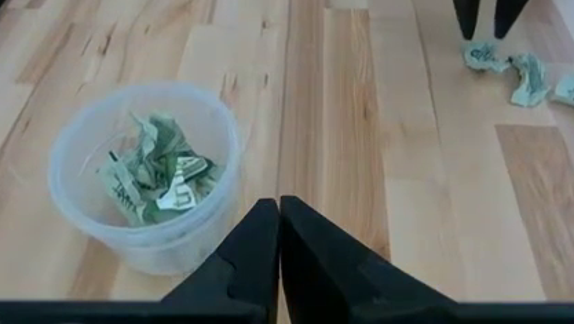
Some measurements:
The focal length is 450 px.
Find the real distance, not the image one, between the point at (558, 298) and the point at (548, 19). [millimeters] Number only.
277
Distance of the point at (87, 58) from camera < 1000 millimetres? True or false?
true
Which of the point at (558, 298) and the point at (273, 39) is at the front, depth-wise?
point at (558, 298)
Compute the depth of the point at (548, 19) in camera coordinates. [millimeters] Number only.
435
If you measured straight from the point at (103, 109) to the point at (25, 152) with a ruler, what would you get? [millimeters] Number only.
131
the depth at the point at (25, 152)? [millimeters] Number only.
336
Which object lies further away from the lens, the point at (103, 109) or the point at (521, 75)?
point at (521, 75)
